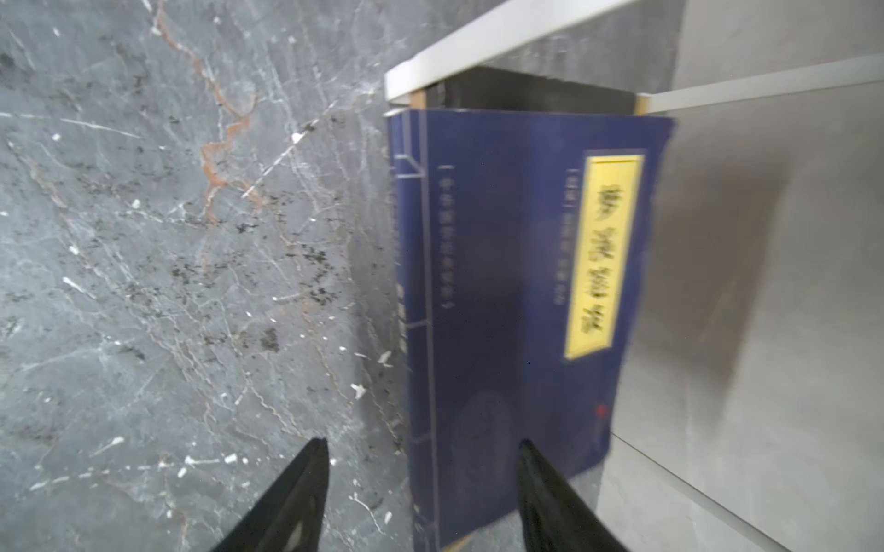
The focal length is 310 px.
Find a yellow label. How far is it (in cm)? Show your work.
Location: (612, 175)
Edges: (588, 353), (615, 155)
Apparent size = sqrt((615 - 588)**2 + (353 - 155)**2) = 200 px
Actual size ~ 9.3 cm
Depth = focal length * actual size / apparent size = 310 * 9.3 / 200 = 14.4 cm
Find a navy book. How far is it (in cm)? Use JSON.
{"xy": [523, 192], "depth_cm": 12.2}
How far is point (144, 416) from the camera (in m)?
0.139
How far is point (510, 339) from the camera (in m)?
0.138
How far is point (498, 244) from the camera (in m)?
0.123
